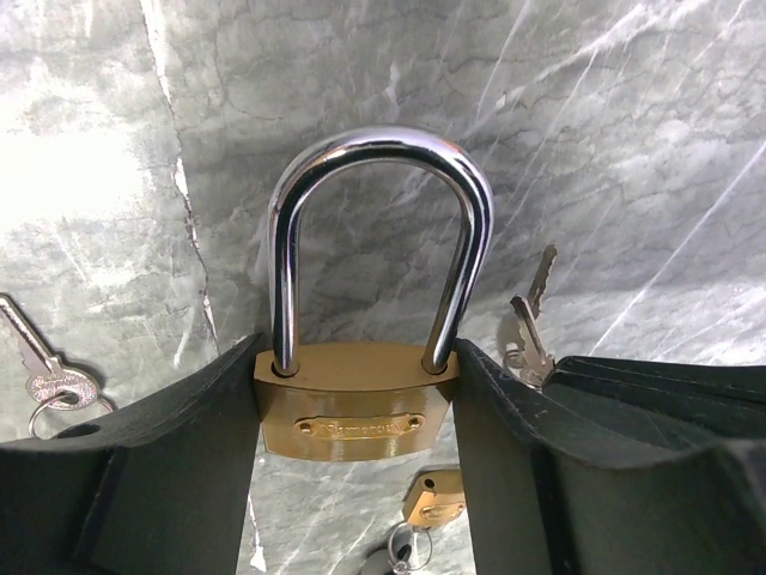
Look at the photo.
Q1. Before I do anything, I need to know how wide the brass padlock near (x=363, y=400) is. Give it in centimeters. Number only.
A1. 4.5

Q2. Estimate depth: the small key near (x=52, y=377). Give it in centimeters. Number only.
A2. 13.9

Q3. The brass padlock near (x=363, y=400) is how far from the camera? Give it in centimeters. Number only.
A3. 12.2

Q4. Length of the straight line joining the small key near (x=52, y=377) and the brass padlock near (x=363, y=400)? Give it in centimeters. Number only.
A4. 9.5

